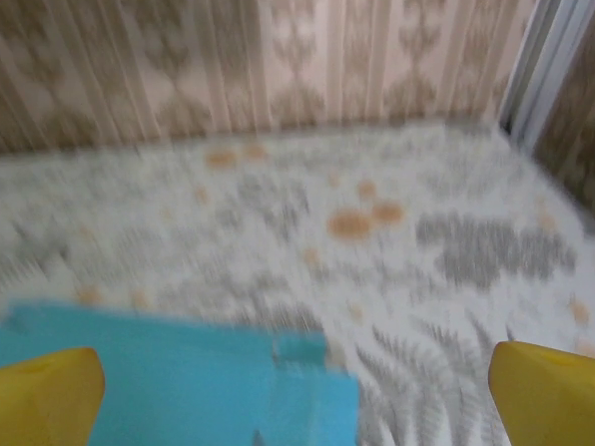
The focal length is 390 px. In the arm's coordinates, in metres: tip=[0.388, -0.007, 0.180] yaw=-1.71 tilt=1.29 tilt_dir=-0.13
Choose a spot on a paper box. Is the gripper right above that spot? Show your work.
Paper box: pixel (170, 386)
Going straight down, the gripper lands: below the picture
Error right in the picture ~ -0.093 m
Error up in the picture ~ 0.076 m
Picture right, in the arm's axes = (cos(yaw), sin(yaw)) = (cos(-1.71), sin(-1.71)) = (-0.139, -0.990)
Picture up, in the arm's axes = (-sin(yaw), cos(yaw)) = (0.990, -0.139)
Move = error right * picture right + error up * picture up = -0.093 * (-0.139, -0.990) + 0.076 * (0.990, -0.139) = (0.088, 0.082) m
New position = tip + move = (0.388, -0.007) + (0.088, 0.082) = (0.476, 0.075) m
Length of the move = sqrt(0.088**2 + 0.082**2) = 0.120 m
Lined up (within 0.02 m)? 0.120 >= 0.02, so no
